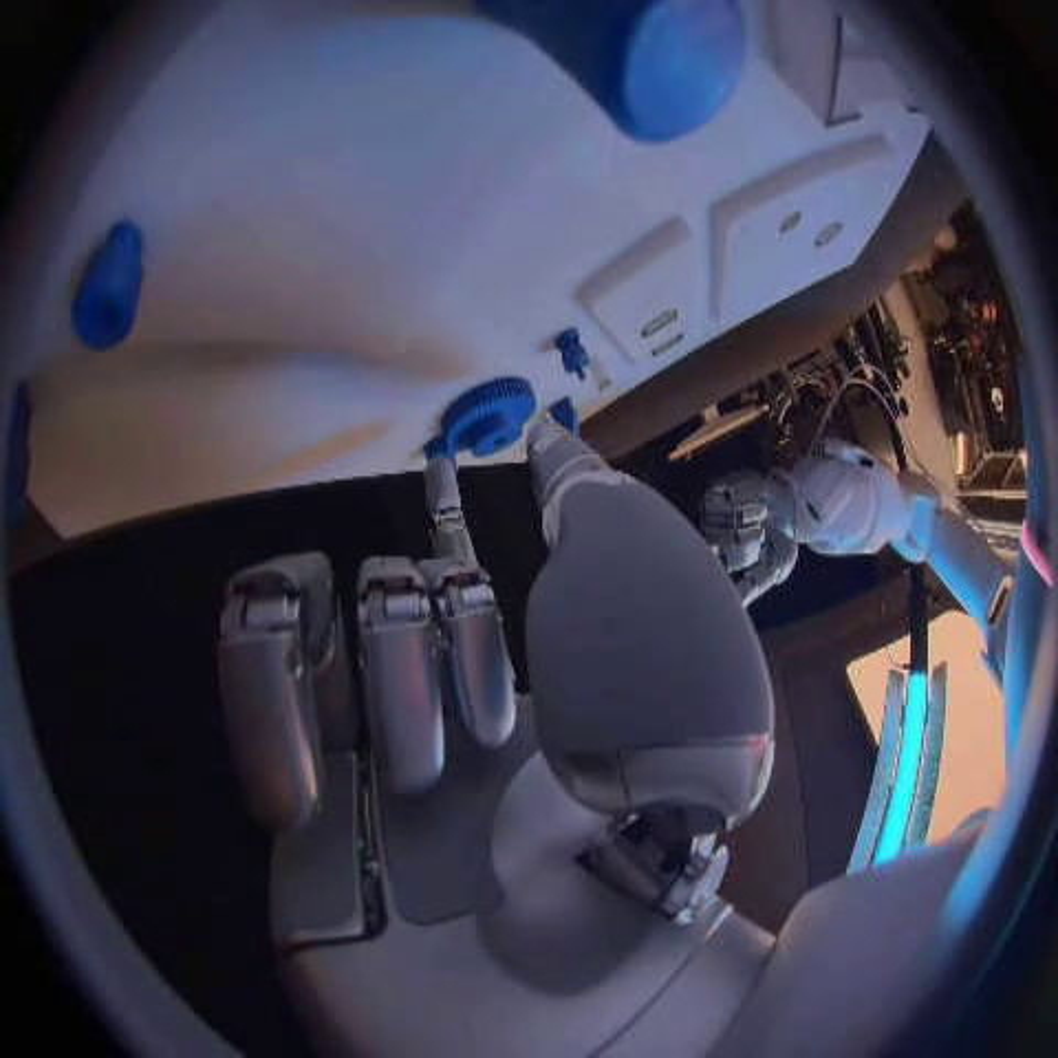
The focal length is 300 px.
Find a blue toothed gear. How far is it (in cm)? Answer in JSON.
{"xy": [490, 417], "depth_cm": 16.6}
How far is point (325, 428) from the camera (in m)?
0.122
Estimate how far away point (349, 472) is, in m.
0.178
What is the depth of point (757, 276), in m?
0.120
